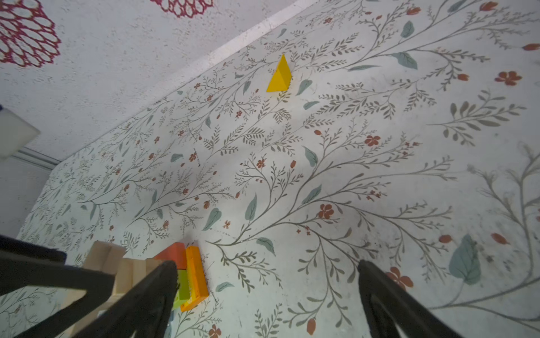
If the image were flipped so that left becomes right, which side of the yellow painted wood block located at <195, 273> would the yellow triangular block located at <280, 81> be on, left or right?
left
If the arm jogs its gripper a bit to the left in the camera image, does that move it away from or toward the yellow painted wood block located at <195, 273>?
toward
